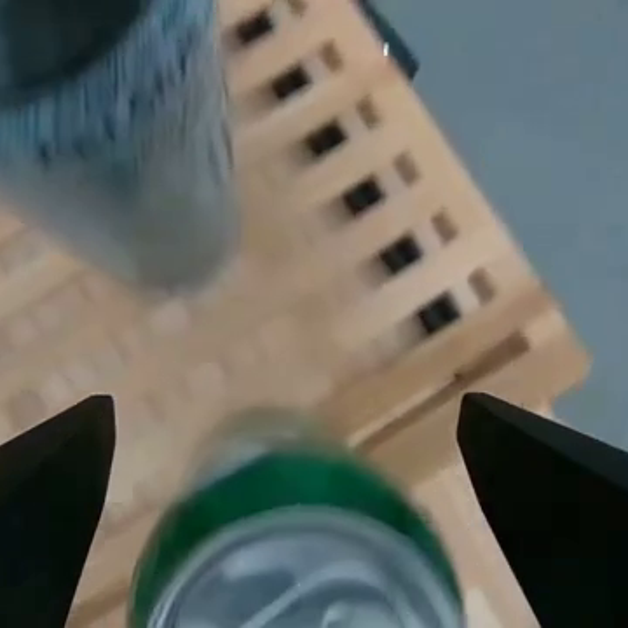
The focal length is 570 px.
Is the green aluminium can positioned less than 1 centimetre from the arm's fingertips? -> no
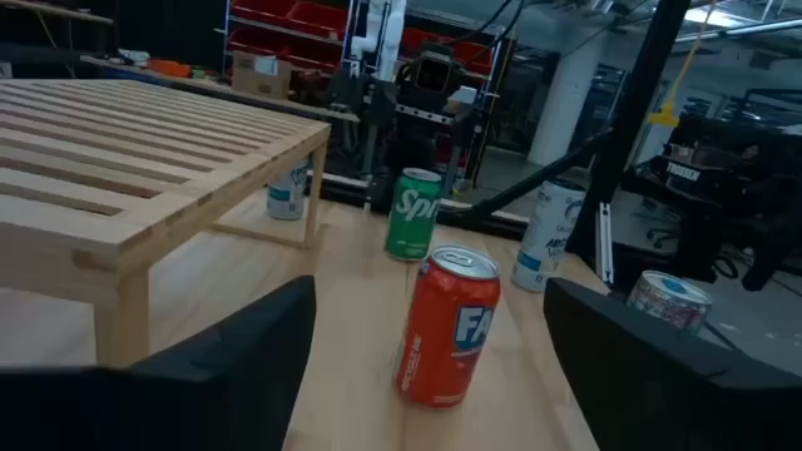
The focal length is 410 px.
Is the red can located at (458,287) positioned less than 40 centimetres from the arm's fingertips? -> yes
